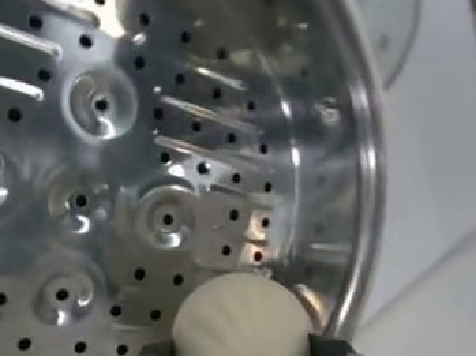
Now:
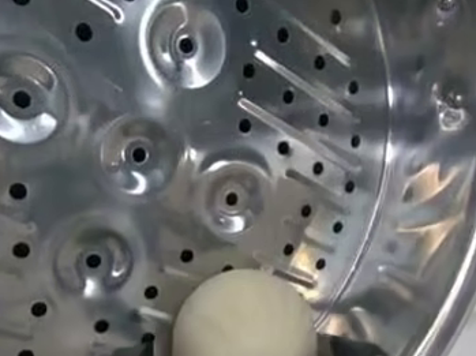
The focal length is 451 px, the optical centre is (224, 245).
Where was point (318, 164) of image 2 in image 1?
[236, 174]
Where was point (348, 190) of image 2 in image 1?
[267, 190]
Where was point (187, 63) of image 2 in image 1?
[104, 119]
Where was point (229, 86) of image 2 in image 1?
[145, 129]
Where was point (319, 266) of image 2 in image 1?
[257, 258]
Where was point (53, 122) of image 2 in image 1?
[5, 190]
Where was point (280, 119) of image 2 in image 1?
[194, 145]
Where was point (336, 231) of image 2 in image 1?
[264, 225]
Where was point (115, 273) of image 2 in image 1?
[82, 301]
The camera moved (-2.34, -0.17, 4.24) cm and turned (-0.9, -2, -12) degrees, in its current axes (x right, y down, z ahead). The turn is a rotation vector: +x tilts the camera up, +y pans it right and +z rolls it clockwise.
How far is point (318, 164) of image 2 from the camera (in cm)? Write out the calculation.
Match in image 1: (236, 174)
Lens distortion: small
Without the rotation = (236, 174) rotated by (0.9, 2, 12) degrees = (267, 172)
Parallax in x = 267 - 318 = -51 px
Pixels from centre = 267 - 224 = 43 px
Depth = (focal length · move right - pixels from centre · move ahead) / parallax = (451 · (-2.34) - 43 · 4.24) / (-51) = (-1055.34 - 182.32) / (-51) = -1237.66 / (-51) = 24.3 cm
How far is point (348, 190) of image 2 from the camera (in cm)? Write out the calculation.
Match in image 1: (267, 190)
Lens distortion: small
Without the rotation = (267, 190) rotated by (0.9, 2, 12) degrees = (294, 194)
Parallax in x = 294 - 348 = -54 px
Pixels from centre = 294 - 224 = 70 px
Depth = (focal length · move right - pixels from centre · move ahead) / parallax = (451 · (-2.34) - 70 · 4.24) / (-54) = (-1055.34 - 296.8) / (-54) = -1352.14 / (-54) = 25.0 cm
